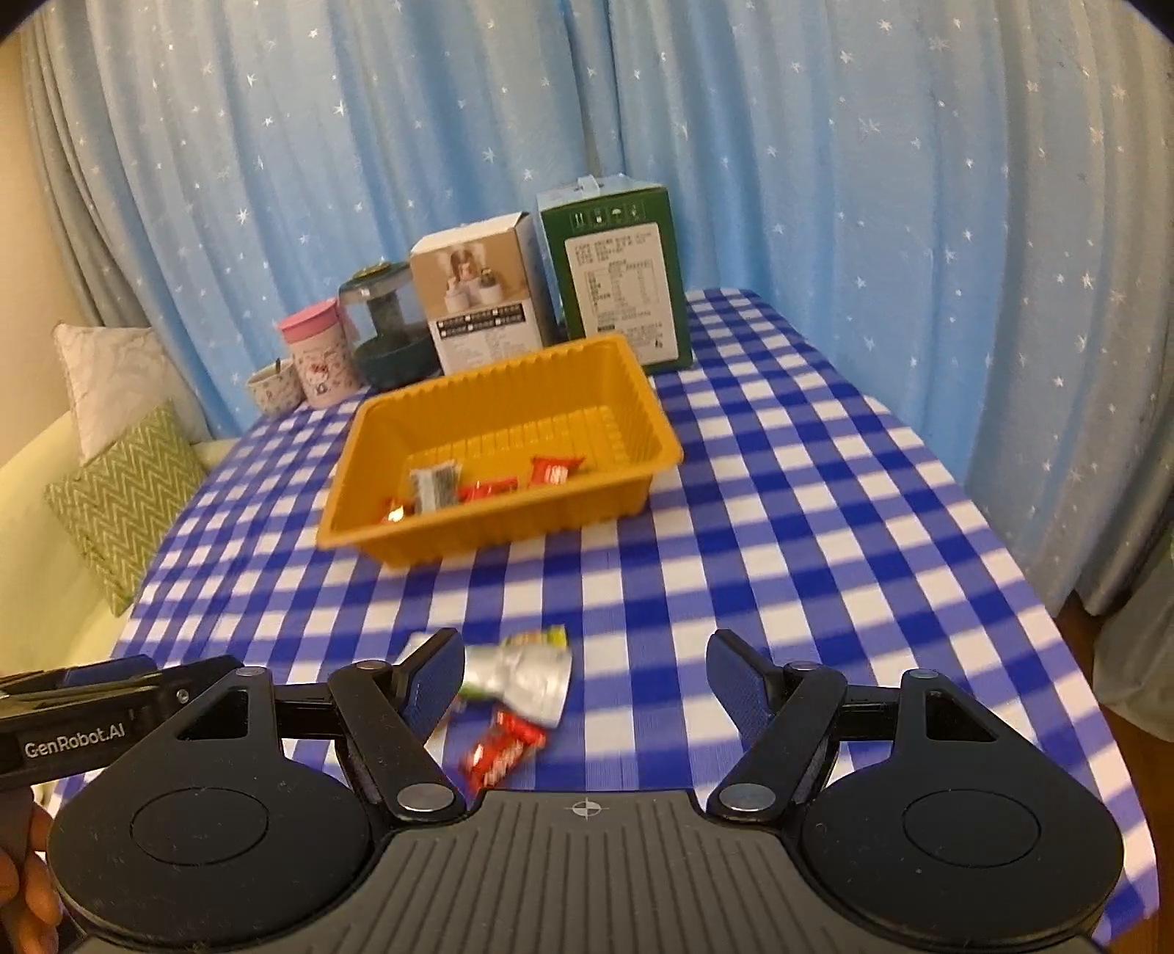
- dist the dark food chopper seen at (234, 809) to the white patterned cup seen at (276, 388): 82.2 cm.
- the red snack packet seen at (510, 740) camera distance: 28.0 cm.
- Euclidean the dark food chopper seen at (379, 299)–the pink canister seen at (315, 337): 11.6 cm.
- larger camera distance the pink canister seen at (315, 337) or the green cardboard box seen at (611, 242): The pink canister.
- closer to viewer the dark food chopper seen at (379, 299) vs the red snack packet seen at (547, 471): The red snack packet.
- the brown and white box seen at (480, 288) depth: 59.5 cm.
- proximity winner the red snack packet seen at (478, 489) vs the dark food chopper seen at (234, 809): The dark food chopper.
